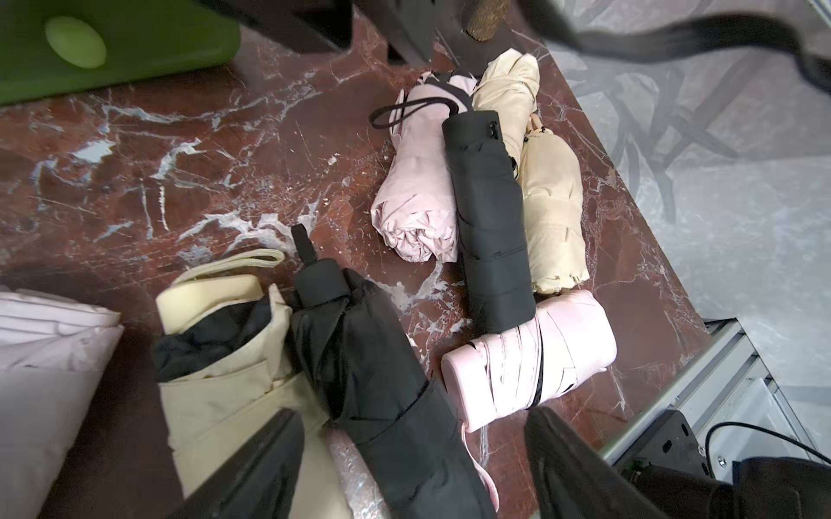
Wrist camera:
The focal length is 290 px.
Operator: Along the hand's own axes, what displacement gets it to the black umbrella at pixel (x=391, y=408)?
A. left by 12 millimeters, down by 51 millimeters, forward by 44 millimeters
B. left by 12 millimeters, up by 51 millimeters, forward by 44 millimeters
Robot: A
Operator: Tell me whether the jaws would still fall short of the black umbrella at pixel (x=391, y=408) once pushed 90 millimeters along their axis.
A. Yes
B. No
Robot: B
